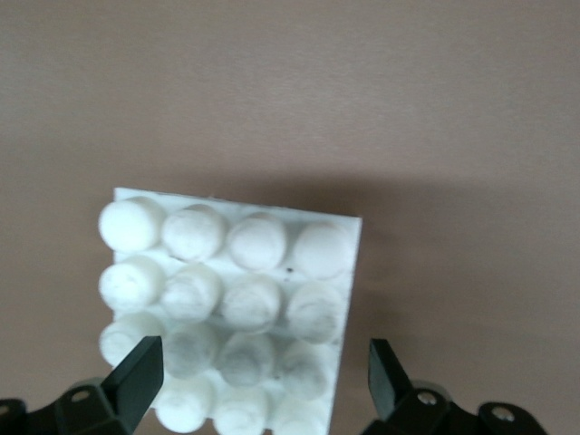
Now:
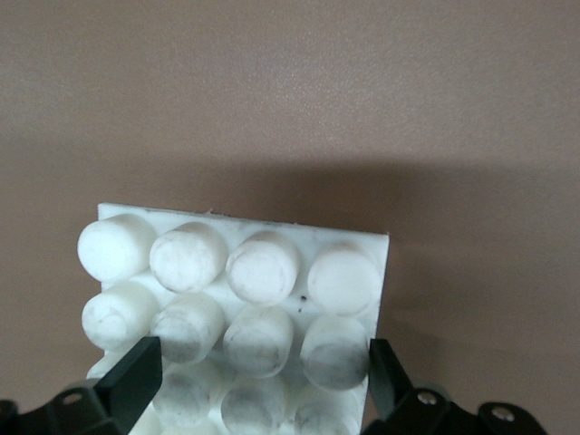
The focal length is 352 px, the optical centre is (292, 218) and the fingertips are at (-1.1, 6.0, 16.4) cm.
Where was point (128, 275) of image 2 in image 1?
[142, 247]
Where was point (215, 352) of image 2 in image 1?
[213, 317]
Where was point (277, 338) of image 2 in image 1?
[268, 300]
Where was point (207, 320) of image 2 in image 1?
[209, 286]
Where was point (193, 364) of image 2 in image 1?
[196, 323]
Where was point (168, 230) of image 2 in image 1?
[178, 209]
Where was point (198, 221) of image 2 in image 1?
[203, 204]
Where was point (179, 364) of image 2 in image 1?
[184, 324]
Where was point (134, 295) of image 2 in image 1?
[146, 266]
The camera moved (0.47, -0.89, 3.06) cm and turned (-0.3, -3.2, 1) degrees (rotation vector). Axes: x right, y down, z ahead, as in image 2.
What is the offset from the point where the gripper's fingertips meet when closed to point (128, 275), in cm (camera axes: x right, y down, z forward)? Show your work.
Same point in image 1: (142, 247)
Lens distortion: small
Without the rotation = (142, 247) rotated by (0.3, 3.2, -1) degrees = (165, 247)
Disparity in x = 165 − 128 = 37 px
Pixels from centre = 165 − 292 = -127 px
Depth = (focal length × move right − pixels from centre × move ahead) / disparity = (352 × 0.47 − (-127) × 3.06) / 37 = (165.44 − (-388.62)) / 37 = 554.06 / 37 = 15.0 cm
Right of the camera = (x − centre x) × depth / focal length = (128 − 292) × 15.0 / 352 = -7.0 cm
Down from the camera = (y − centre y) × depth / focal length = (275 − 218) × 15.0 / 352 = 2.4 cm
From the fingertips = (right, down, depth) − fingertips = (-7.0, 2.4, 15.0) − (-1.1, 6.0, 16.4) = (-5.9, -3.6, -1.4) cm
Between the fingers? no
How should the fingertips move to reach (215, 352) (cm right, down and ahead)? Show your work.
Same point in image 1: (213, 317)
Lens distortion: small
Without the rotation = (213, 317) rotated by (0.3, 3.2, -1) degrees = (235, 315)
Disparity in y = 315 − 352 = -37 px
Pixels from centre = 315 − 218 = 97 px
Depth = (focal length × move down − pixels from centre × move ahead) / disparity = (352 × (-0.89) − 97 × 3.06) / (-37) = (-313.28 − 296.82) / (-37) = -610.1 / (-37) = 16.5 cm
Right of the camera = (x − centre x) × depth / focal length = (215 − 292) × 16.5 / 352 = -3.6 cm
Down from the camera = (y − centre y) × depth / focal length = (352 − 218) × 16.5 / 352 = 6.3 cm
From the fingertips = (right, down, depth) − fingertips = (-3.6, 6.3, 16.5) − (-1.1, 6.0, 16.4) = (-2.5, 0.3, 0.1) cm
Between the fingers? maybe
